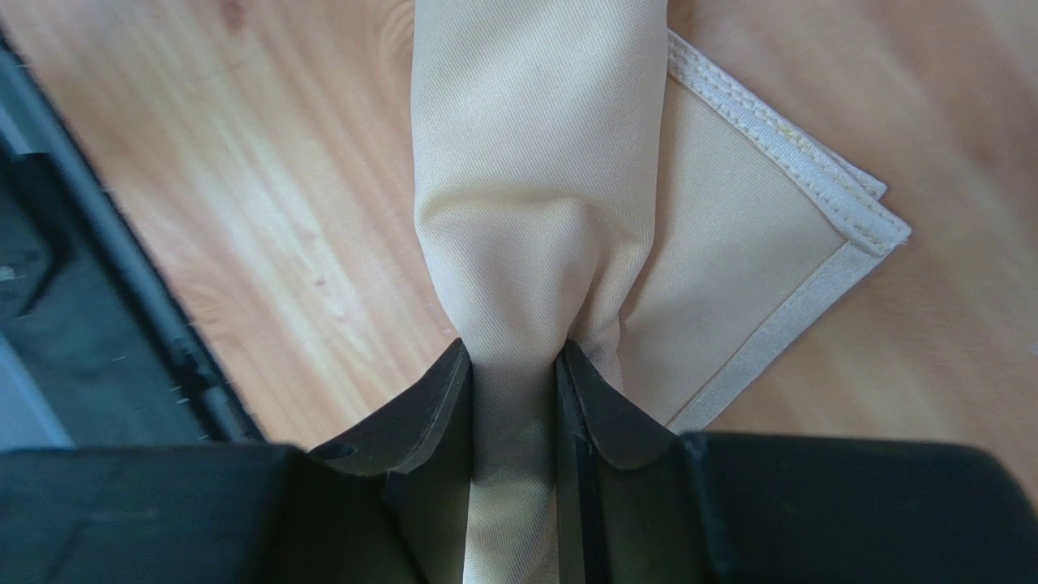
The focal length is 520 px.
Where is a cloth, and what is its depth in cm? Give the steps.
Position in the image: (646, 225)
Edges: (437, 293), (858, 278)
Size in the image = √((858 − 437)² + (293 − 278)²) = 421 px
True size ≈ 10.1 cm
Distance from the camera = focal length × true size ÷ size in the image = 520 × 10.1 ÷ 421 = 12.5 cm
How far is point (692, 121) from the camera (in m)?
0.129
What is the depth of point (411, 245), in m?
0.175
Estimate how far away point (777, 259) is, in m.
0.129
